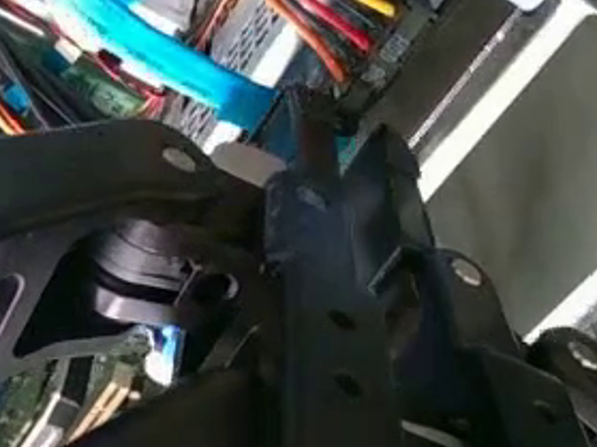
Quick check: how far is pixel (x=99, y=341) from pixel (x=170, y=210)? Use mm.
19 mm.
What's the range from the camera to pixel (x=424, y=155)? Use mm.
172 mm.
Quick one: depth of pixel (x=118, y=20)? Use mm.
158 mm.
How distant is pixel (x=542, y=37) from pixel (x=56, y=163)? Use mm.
99 mm.
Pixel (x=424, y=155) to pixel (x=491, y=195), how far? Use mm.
103 mm.
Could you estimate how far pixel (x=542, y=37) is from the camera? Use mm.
158 mm.
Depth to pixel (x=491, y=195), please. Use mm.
269 mm.
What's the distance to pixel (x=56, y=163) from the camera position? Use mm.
98 mm.
